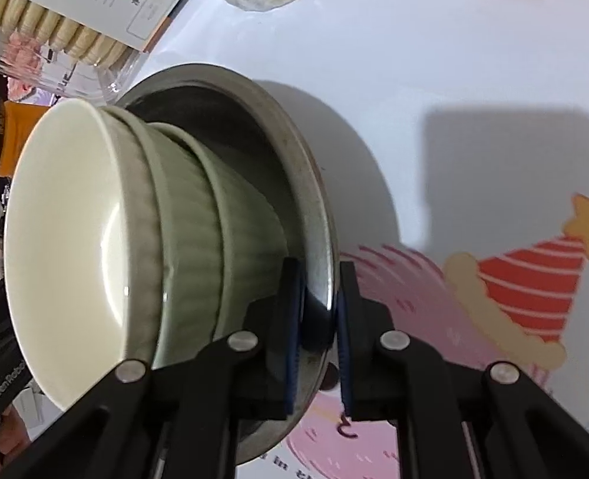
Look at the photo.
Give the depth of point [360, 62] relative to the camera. about 15.6 centimetres
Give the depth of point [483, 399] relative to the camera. about 6.6 centimetres
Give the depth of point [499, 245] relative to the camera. about 13.6 centimetres
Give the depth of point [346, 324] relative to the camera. about 9.2 centimetres
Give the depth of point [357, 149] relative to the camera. about 16.3 centimetres
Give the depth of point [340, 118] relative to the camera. about 16.5 centimetres
